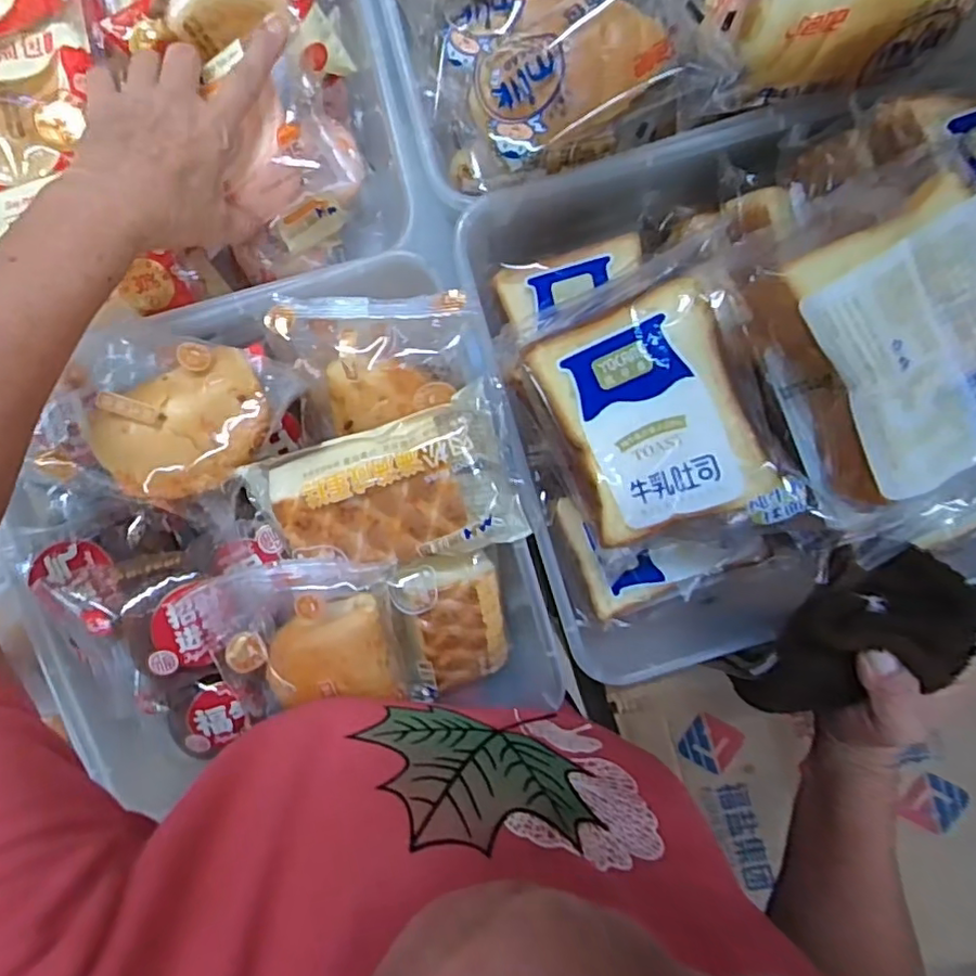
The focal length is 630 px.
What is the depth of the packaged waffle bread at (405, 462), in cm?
32.5
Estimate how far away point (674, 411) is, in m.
0.28
